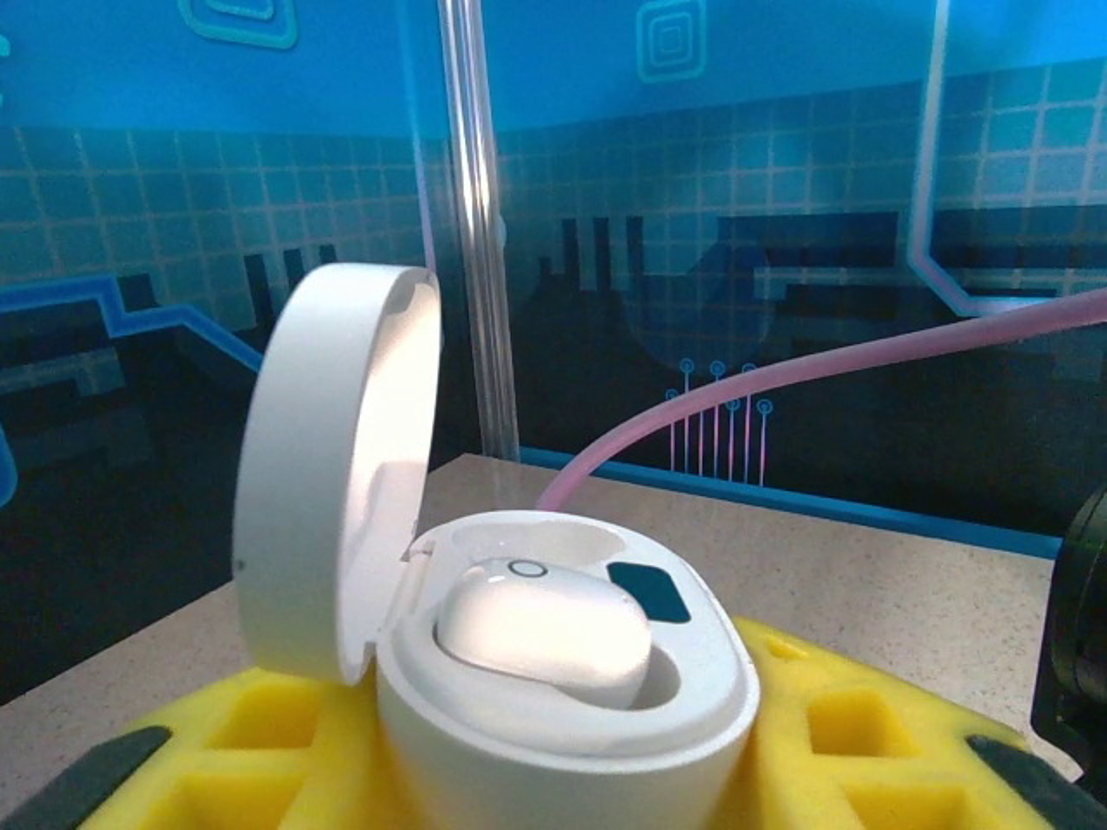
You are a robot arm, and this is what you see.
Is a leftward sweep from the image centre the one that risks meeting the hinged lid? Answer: yes
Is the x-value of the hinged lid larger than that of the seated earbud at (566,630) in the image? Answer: no
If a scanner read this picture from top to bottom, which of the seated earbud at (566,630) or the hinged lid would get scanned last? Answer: the seated earbud
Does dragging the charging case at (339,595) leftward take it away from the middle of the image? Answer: yes
